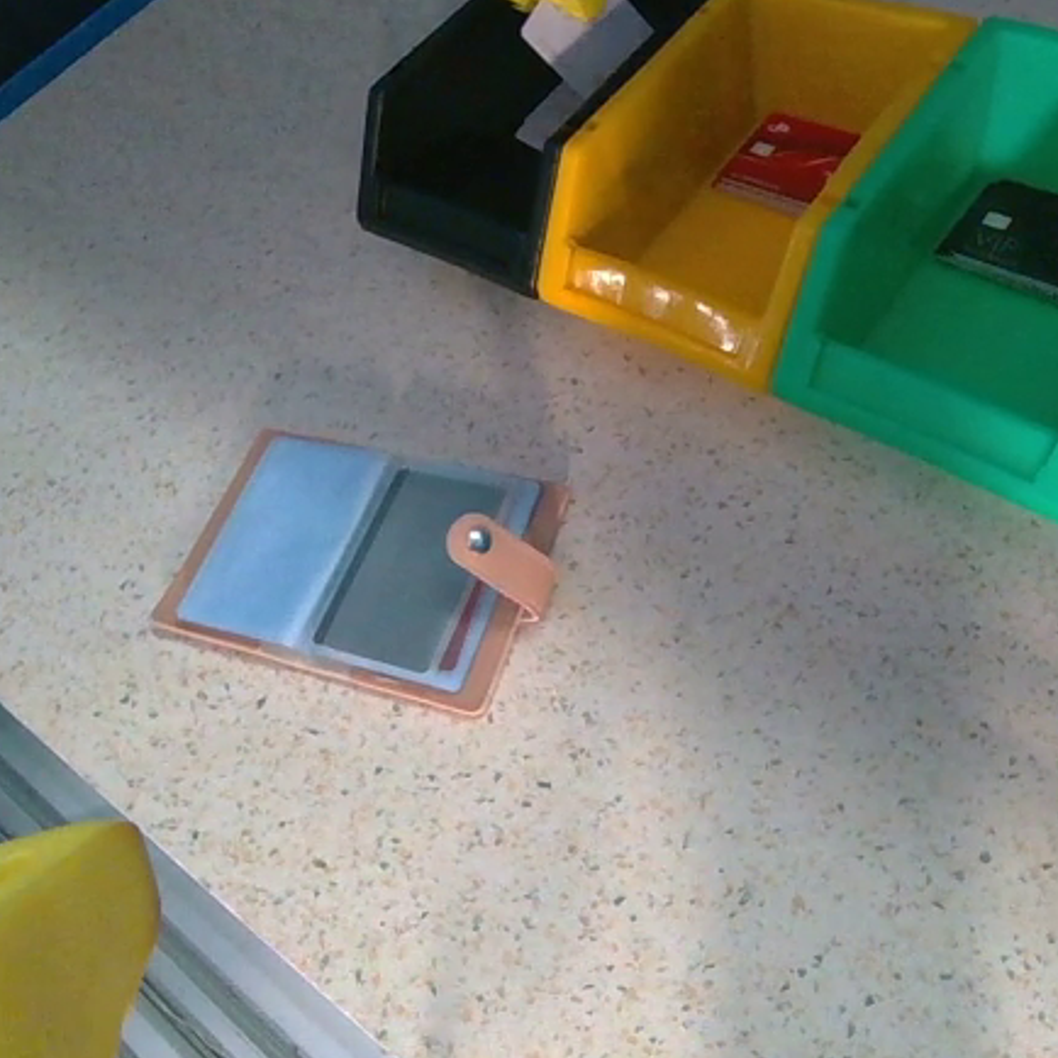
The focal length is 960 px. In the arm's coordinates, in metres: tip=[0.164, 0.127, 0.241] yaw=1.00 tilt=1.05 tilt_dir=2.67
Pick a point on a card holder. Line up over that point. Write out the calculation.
Card holder: pixel (366, 564)
Where the gripper would land: (762, 1048)
Offset right in the image ≈ -0.146 m
Offset up in the image ≈ 0.178 m
Image right, in the arm's axes = (cos(yaw), sin(yaw)) = (cos(1.00), sin(1.00)) = (0.540, 0.841)
Image up, in the arm's axes = (-sin(yaw), cos(yaw)) = (-0.841, 0.540)
Move = offset right * image right + offset up * image up = -0.146 * (0.540, 0.841) + 0.178 * (-0.841, 0.540) = (-0.229, -0.027) m
Goal = tip + move = (0.164, 0.127) + (-0.229, -0.027) = (-0.065, 0.100) m
Length of the move = sqrt((-0.229)^2 + (-0.027)^2) = 0.231 m
Already lined up (within 0.02 m)? 0.231 >= 0.02, so no
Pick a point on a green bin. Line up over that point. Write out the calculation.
Green bin: pixel (925, 386)
Where the gripper would land: (762, 1048)
Offset right in the image ≈ 0.079 m
Offset up in the image ≈ 0.205 m
Image right, in the arm's axes = (cos(yaw), sin(yaw)) = (cos(1.00), sin(1.00)) = (0.540, 0.841)
Image up, in the arm's axes = (-sin(yaw), cos(yaw)) = (-0.841, 0.540)
Move = offset right * image right + offset up * image up = 0.079 * (0.540, 0.841) + 0.205 * (-0.841, 0.540) = (-0.130, 0.177) m
Goal = tip + move = (0.164, 0.127) + (-0.130, 0.177) = (0.034, 0.304) m
Length of the move = sqrt((-0.130)^2 + 0.177^2) = 0.220 m
Already lined up (within 0.02 m)? 0.220 >= 0.02, so no
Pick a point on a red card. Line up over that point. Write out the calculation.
Red card: pixel (791, 159)
Where the gripper would land: (762, 1048)
Offset right in the image ≈ 0.049 m
Offset up in the image ≈ 0.384 m
Image right, in the arm's axes = (cos(yaw), sin(yaw)) = (cos(1.00), sin(1.00)) = (0.540, 0.841)
Image up, in the arm's axes = (-sin(yaw), cos(yaw)) = (-0.841, 0.540)
Move = offset right * image right + offset up * image up = 0.049 * (0.540, 0.841) + 0.384 * (-0.841, 0.540) = (-0.296, 0.249) m
Goal = tip + move = (0.164, 0.127) + (-0.296, 0.249) = (-0.132, 0.376) m
Length of the move = sqrt((-0.296)^2 + 0.249^2) = 0.387 m
Already lined up (within 0.02 m)? 0.387 >= 0.02, so no
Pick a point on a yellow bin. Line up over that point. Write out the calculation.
Yellow bin: pixel (656, 286)
Where the gripper would land: (762, 1048)
Offset right in the image ≈ -0.016 m
Offset up in the image ≈ 0.275 m
Image right, in the arm's axes = (cos(yaw), sin(yaw)) = (cos(1.00), sin(1.00)) = (0.540, 0.841)
Image up, in the arm's axes = (-sin(yaw), cos(yaw)) = (-0.841, 0.540)
Move = offset right * image right + offset up * image up = -0.016 * (0.540, 0.841) + 0.275 * (-0.841, 0.540) = (-0.240, 0.135) m
Goal = tip + move = (0.164, 0.127) + (-0.240, 0.135) = (-0.076, 0.262) m
Length of the move = sqrt((-0.240)^2 + 0.135^2) = 0.275 m
Already lined up (within 0.02 m)? 0.275 >= 0.02, so no
